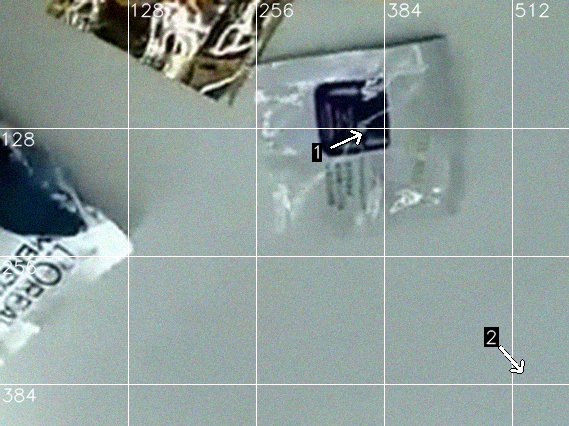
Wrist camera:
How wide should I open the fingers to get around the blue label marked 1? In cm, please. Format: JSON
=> {"result_cm": 2.3}
